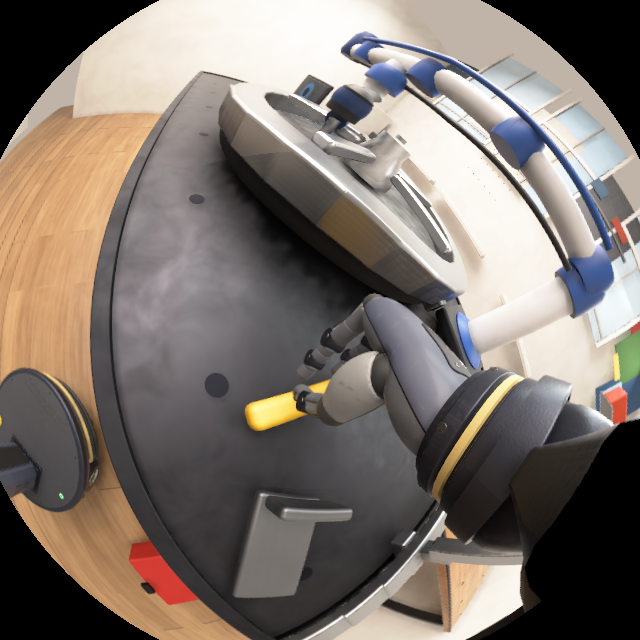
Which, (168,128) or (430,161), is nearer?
(168,128)

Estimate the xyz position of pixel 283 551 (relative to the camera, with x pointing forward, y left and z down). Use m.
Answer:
(0.134, 0.040, 0.251)

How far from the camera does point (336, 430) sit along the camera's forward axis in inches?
10.16

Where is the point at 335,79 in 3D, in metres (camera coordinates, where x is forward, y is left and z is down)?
(1.567, -0.206, -3.204)

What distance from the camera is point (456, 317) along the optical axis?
584 millimetres

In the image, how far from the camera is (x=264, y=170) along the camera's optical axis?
261mm

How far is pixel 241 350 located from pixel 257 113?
0.364 metres

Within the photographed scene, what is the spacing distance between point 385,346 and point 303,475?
207 millimetres

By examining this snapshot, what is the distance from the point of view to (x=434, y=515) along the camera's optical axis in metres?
0.226

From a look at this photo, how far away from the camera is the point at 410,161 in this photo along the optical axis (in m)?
2.197

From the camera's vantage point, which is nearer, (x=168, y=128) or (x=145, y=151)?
(x=145, y=151)

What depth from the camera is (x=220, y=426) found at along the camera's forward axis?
0.182 metres

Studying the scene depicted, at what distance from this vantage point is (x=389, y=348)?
0.314 feet

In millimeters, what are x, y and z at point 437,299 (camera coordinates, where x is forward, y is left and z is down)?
(431, -262, -46)

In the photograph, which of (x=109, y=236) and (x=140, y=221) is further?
(x=140, y=221)

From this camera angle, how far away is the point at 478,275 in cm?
186.5

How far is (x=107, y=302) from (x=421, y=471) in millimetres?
269

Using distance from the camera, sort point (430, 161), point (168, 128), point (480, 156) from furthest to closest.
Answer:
1. point (430, 161)
2. point (480, 156)
3. point (168, 128)

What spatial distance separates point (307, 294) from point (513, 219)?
2535mm

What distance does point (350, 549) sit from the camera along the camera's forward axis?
18.0 cm

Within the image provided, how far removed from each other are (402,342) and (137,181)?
39.4cm

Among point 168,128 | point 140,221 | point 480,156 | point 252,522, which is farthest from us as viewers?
point 480,156

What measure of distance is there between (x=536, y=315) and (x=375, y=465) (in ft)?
1.872
